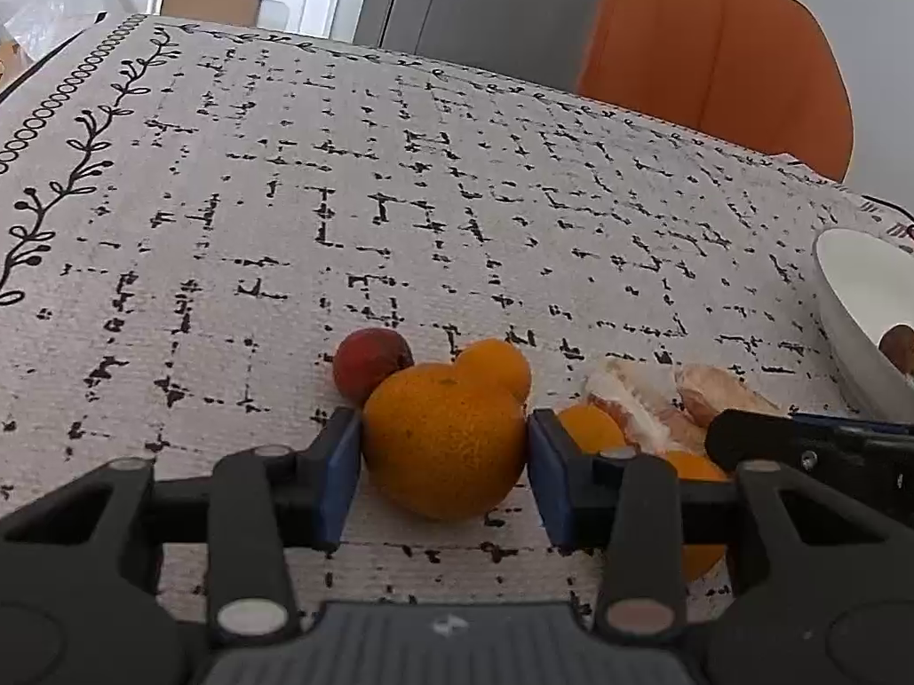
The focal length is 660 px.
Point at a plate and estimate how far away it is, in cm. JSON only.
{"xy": [870, 286], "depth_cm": 33.9}
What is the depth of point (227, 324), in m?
0.193
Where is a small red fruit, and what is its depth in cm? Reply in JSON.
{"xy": [372, 354], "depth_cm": 17.9}
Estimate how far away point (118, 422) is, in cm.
15.4
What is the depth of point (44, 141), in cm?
24.4
